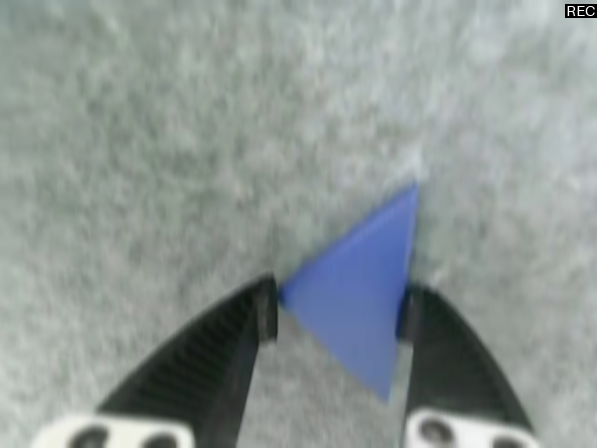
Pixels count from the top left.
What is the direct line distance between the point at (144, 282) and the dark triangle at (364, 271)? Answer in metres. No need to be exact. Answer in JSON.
{"estimate_m": 0.07}
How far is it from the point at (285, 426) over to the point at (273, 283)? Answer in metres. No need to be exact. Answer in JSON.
{"estimate_m": 0.06}
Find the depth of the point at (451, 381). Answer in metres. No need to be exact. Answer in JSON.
{"estimate_m": 0.09}
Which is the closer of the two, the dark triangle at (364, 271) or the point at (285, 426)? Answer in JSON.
{"estimate": "dark triangle at (364, 271)"}
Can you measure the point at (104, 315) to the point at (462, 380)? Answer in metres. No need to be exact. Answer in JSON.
{"estimate_m": 0.11}
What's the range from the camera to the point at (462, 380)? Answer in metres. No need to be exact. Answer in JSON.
{"estimate_m": 0.09}
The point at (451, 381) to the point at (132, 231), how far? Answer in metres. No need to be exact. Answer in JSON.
{"estimate_m": 0.09}
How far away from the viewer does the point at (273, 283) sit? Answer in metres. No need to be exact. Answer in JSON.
{"estimate_m": 0.12}
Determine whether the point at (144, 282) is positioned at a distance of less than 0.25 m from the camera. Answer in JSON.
{"estimate": true}
